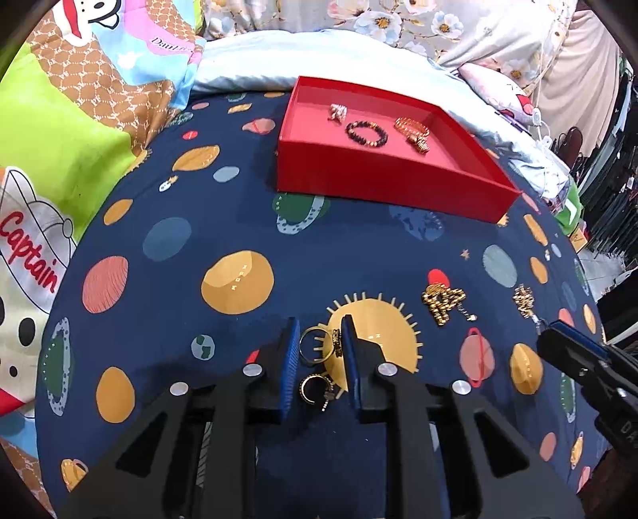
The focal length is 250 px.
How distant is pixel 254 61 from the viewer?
36.8 cm

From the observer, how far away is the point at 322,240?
17.6 centimetres

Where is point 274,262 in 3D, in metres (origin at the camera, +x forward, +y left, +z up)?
(0.159, 0.029, -0.002)

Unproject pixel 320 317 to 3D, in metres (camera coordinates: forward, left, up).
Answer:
(0.143, -0.001, -0.034)

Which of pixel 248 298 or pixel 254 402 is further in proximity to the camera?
pixel 248 298

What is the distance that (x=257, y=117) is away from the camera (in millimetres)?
283

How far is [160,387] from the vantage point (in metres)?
0.101

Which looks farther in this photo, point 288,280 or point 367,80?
point 367,80

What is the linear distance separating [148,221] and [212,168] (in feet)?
0.267

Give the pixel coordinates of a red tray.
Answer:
[383,184]

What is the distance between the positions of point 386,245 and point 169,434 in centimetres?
17.5

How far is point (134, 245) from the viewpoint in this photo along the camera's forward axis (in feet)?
0.489

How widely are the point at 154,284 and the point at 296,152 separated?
134mm

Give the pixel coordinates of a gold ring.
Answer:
(313,345)

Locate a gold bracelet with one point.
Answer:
[413, 130]

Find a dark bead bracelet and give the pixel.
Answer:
(367, 134)

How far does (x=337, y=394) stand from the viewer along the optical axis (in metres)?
0.118

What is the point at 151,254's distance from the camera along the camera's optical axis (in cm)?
14.7

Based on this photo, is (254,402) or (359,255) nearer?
(254,402)

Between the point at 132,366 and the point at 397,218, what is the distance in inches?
8.76

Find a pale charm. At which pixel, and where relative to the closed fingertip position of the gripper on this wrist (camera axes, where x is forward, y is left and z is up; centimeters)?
[337,112], offset (16.3, -2.5, 23.6)

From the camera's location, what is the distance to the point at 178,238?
0.521 feet
